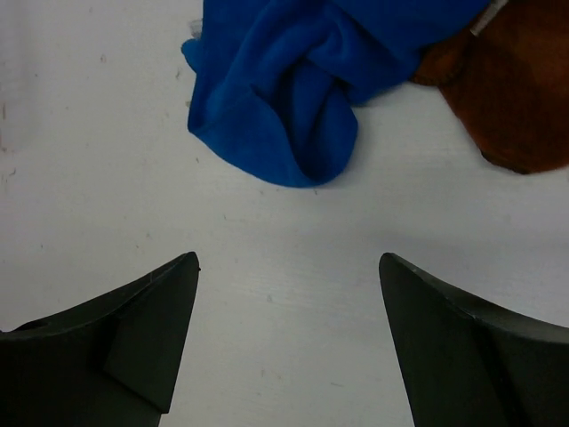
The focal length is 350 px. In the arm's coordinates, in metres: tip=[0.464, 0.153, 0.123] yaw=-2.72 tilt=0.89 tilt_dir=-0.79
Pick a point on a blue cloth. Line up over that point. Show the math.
Blue cloth: at (283, 67)
Spot straight below the gripper: (349, 236)
Offset right in the picture ≈ -0.029 m
Offset up in the picture ≈ 0.104 m
Picture right, in the arm's axes = (cos(yaw), sin(yaw)) = (cos(-2.72), sin(-2.72)) = (-0.912, -0.409)
Picture up, in the arm's axes = (-sin(yaw), cos(yaw)) = (0.409, -0.912)
Move = offset right × picture right + offset up × picture up = -0.029 × (-0.912, -0.409) + 0.104 × (0.409, -0.912) = (0.069, -0.083) m
Goal = tip + move = (0.464, 0.153) + (0.069, -0.083) = (0.533, 0.070) m
Length of the move = √(0.069² + (-0.083)²) = 0.108 m
Lined up before moving (within 0.02 m)? 0.108 ≥ 0.02, so no
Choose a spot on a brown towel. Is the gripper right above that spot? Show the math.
Brown towel: at (502, 79)
Spot straight below the gripper: (349, 236)
Offset right in the picture ≈ 0.090 m
Offset up in the picture ≈ 0.092 m
Picture right, in the arm's axes = (cos(yaw), sin(yaw)) = (cos(-2.72), sin(-2.72)) = (-0.912, -0.409)
Picture up, in the arm's axes = (-sin(yaw), cos(yaw)) = (0.409, -0.912)
Move = offset right × picture right + offset up × picture up = 0.090 × (-0.912, -0.409) + 0.092 × (0.409, -0.912) = (-0.044, -0.121) m
Goal = tip + move = (0.464, 0.153) + (-0.044, -0.121) = (0.420, 0.032) m
Length of the move = √((-0.044)² + (-0.121)²) = 0.129 m
Lined up (within 0.02 m)? 0.129 ≥ 0.02, so no
